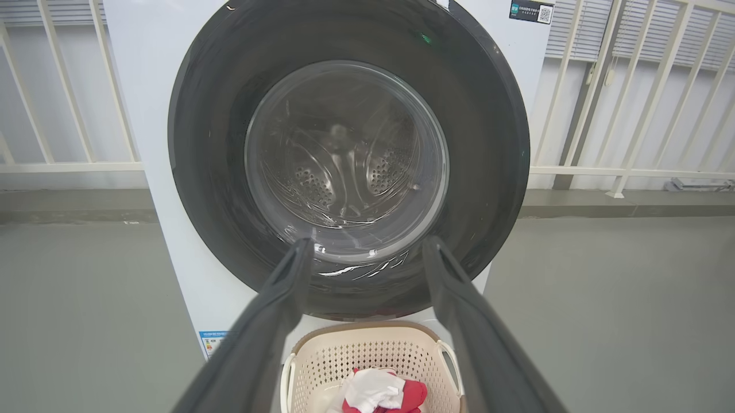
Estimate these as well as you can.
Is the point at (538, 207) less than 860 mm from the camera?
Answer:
No.
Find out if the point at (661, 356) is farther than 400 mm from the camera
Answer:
Yes.
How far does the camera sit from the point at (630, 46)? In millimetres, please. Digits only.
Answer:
1204
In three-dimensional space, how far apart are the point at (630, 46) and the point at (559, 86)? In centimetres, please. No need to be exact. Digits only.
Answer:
39
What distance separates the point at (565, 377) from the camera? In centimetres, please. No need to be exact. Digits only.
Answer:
68
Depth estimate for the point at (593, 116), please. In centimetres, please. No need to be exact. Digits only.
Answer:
132
